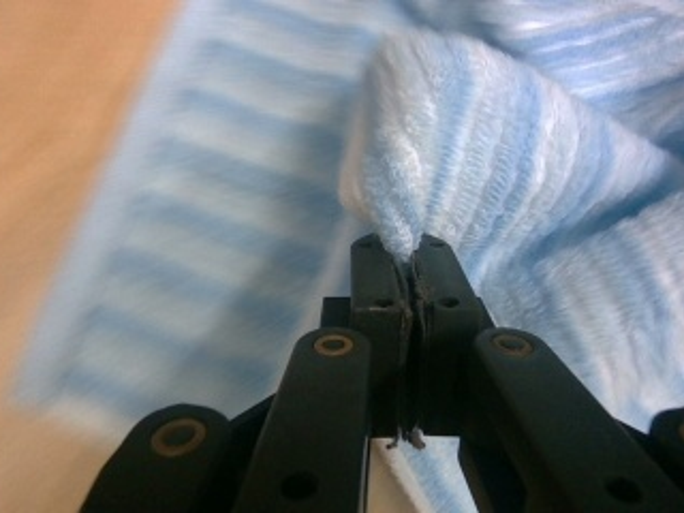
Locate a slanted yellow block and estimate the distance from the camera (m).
slanted yellow block not visible
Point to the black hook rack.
not visible
